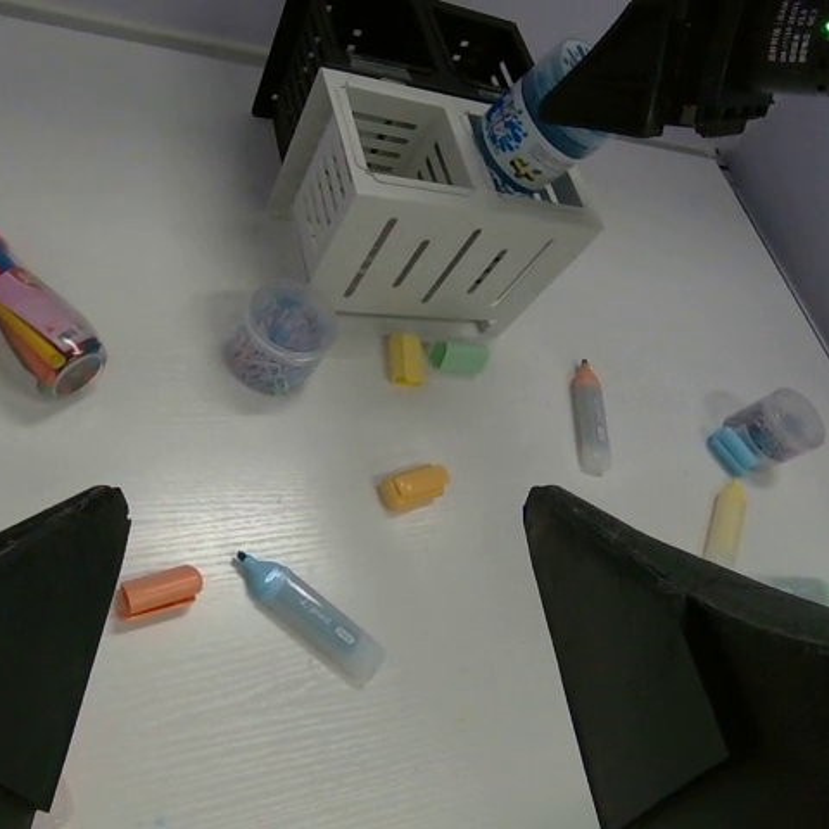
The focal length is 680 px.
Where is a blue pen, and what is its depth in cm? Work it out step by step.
Pixel: (273, 586)
Edge pixels: (237, 555), (376, 670)
Apparent span = √((376 - 237)² + (670 - 555)²) = 180 px
Physical span ≈ 10.2 cm
Depth = focal length × physical span / apparent span = 680 × 10.2 / 180 = 38.5 cm
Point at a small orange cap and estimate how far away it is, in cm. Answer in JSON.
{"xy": [163, 591], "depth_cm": 35.0}
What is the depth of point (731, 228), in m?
0.800
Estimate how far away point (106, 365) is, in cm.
41.3
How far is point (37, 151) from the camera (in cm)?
46.5
